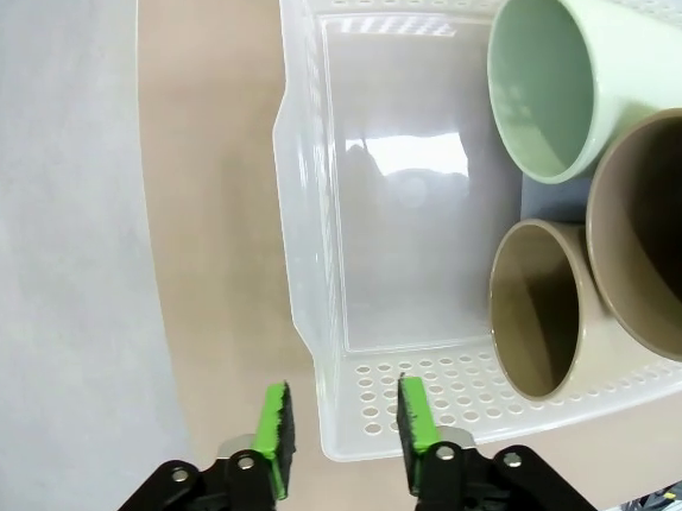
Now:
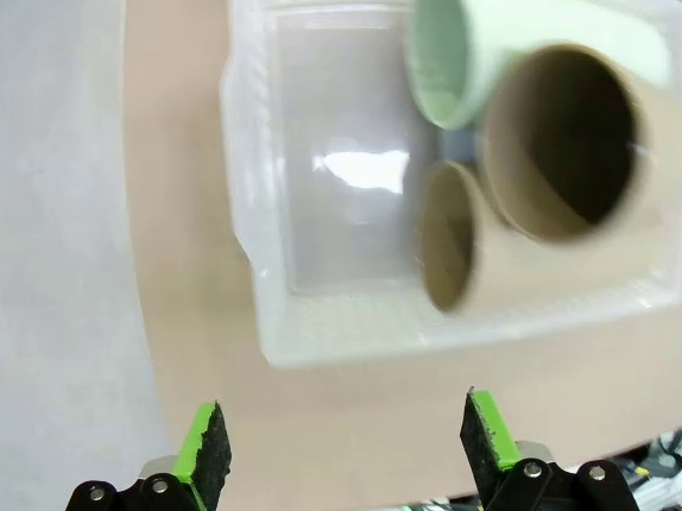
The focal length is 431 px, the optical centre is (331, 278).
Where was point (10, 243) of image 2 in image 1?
[26, 234]
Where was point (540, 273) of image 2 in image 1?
[626, 354]
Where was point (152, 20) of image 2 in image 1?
[174, 23]
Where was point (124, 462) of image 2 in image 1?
[142, 455]
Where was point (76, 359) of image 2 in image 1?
[95, 352]
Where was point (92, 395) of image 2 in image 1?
[110, 388]
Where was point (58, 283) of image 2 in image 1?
[77, 276]
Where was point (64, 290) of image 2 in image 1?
[83, 283]
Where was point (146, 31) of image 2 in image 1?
[167, 37]
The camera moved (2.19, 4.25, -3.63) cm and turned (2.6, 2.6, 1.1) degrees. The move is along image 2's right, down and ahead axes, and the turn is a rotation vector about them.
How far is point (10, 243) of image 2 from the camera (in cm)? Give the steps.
In image 1: (26, 234)
Lens distortion: too large to triangulate
Depth: about 103.6 cm
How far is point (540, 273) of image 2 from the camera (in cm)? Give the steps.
In image 1: (626, 354)
Lens distortion: too large to triangulate
Depth: about 20.5 cm
